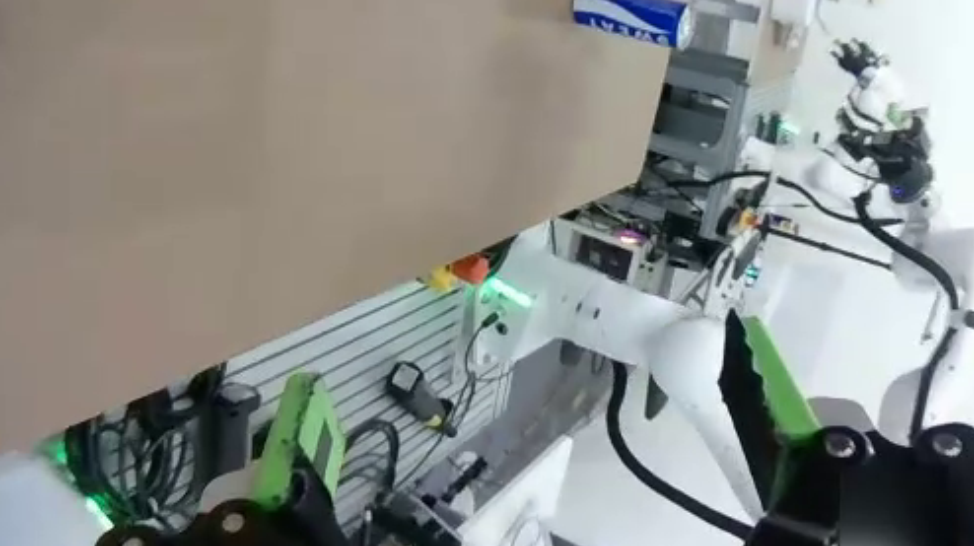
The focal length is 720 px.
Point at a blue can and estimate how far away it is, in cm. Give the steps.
Pixel: (643, 16)
Opposite edges: (575, 3), (691, 27)
Apparent size = √((691 − 575)² + (27 − 3)²) = 118 px
Actual size ≈ 13.1 cm
Distance from the camera = focal length × actual size / apparent size = 720 × 13.1 / 118 = 79.9 cm
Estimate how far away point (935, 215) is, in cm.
95.2
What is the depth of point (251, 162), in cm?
47.3
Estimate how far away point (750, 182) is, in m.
2.781
